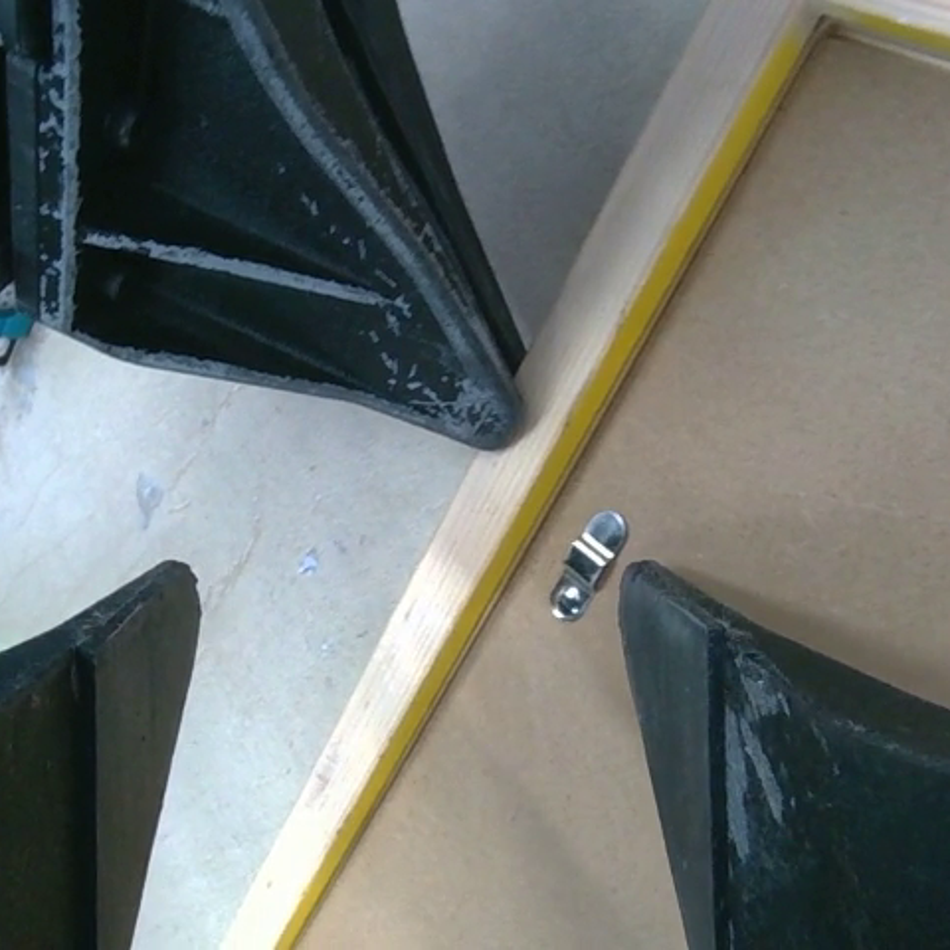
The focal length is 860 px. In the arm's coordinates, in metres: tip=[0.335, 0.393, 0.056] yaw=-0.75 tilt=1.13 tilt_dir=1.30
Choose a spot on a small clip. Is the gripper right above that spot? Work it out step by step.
Small clip: at (590, 555)
Spot straight below the gripper: (487, 571)
Offset right in the picture ~ 0.019 m
Offset up in the picture ~ 0.004 m
Picture right, in the arm's axes = (cos(yaw), sin(yaw)) = (cos(-0.75), sin(-0.75)) = (0.732, -0.682)
Picture up, in the arm's axes = (-sin(yaw), cos(yaw)) = (0.682, 0.732)
Move = offset right * picture right + offset up * picture up = 0.019 * (0.732, -0.682) + 0.004 * (0.682, 0.732) = (0.017, -0.010) m
Target = tip + move = (0.335, 0.393) + (0.017, -0.010) = (0.352, 0.383) m
Distance to move = sqrt(0.017**2 + (-0.010)**2) = 0.01972 m
Lined up (within 0.02 m)? 0.01972 < 0.02, so yes
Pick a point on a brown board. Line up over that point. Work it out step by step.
Brown board: at (917, 446)
Spot straight below the gripper: (487, 571)
Offset right in the picture ~ 0.072 m
Offset up in the picture ~ 0.021 m
Picture right, in the arm's axes = (cos(yaw), sin(yaw)) = (cos(-0.75), sin(-0.75)) = (0.732, -0.682)
Picture up, in the arm's axes = (-sin(yaw), cos(yaw)) = (0.682, 0.732)
Move = offset right * picture right + offset up * picture up = 0.072 * (0.732, -0.682) + 0.021 * (0.682, 0.732) = (0.067, -0.034) m
Target = tip + move = (0.335, 0.393) + (0.067, -0.034) = (0.402, 0.359) m
Distance to move = sqrt(0.067**2 + (-0.034)**2) = 0.075 m
Lined up already (within 0.02 m)? 0.075 >= 0.02, so no
